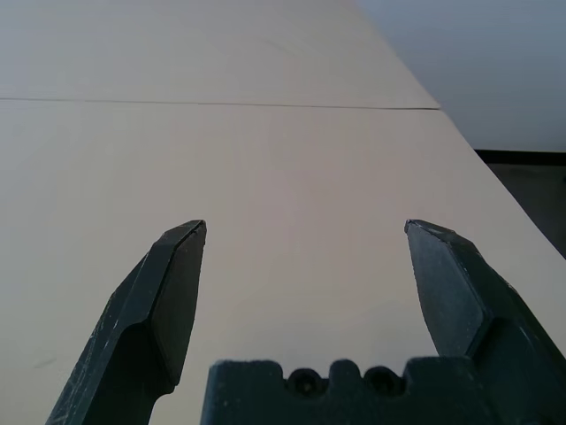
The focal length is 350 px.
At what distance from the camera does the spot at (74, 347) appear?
About 19.0 cm
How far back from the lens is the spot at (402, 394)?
About 5.6 cm
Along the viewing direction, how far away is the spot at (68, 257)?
About 23.7 cm
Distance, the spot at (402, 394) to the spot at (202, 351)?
About 15.7 cm
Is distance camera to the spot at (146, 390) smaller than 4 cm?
No
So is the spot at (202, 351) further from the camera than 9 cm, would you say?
Yes
